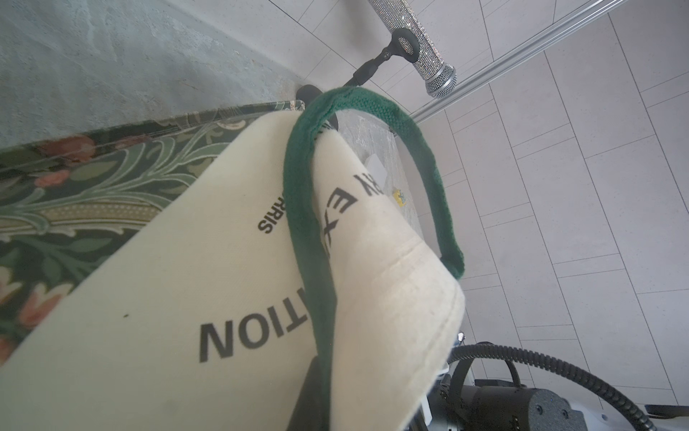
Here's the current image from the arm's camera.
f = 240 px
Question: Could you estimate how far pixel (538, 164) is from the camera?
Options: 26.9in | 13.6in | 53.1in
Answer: 26.9in

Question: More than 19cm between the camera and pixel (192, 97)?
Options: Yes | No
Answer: Yes

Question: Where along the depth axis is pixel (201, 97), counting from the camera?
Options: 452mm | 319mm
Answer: 319mm

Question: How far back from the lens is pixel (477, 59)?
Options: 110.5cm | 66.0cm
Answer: 66.0cm

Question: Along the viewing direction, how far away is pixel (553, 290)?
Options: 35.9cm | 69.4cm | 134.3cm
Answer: 69.4cm

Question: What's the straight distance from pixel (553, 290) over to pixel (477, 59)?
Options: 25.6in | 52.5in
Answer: 25.6in

